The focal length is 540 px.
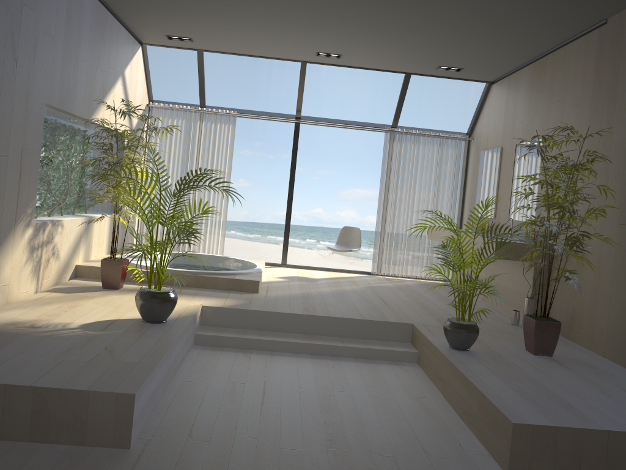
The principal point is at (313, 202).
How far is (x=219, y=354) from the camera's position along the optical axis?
165 inches

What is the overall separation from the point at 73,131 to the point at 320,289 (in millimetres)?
3021

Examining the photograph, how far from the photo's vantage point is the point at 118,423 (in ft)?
8.39

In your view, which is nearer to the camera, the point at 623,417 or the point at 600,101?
the point at 623,417

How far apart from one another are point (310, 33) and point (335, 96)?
40.3ft

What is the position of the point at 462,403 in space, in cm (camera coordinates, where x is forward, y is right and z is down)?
(336, 93, 125)

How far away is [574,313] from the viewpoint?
4.65 meters

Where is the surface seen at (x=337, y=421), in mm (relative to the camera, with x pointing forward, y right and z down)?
(3114, 139, 1262)

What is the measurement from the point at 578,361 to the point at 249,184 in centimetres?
1445

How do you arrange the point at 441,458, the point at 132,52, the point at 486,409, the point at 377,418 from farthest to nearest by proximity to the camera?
the point at 132,52
the point at 377,418
the point at 486,409
the point at 441,458

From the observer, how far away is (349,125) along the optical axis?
7548 millimetres

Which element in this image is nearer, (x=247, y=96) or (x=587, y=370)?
(x=587, y=370)

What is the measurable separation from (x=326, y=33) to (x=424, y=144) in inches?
100

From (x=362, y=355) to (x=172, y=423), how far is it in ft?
6.31

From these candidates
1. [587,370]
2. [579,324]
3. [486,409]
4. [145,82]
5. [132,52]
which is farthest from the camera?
[145,82]

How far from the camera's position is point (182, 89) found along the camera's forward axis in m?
16.9

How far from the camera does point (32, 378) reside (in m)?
2.63

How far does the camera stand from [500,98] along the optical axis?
679 cm

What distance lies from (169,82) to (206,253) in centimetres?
1058

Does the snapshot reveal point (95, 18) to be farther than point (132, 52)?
No

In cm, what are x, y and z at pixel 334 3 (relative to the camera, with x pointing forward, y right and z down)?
(483, 19, -178)

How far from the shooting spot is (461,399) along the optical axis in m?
3.39

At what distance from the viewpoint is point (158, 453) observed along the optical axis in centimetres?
255
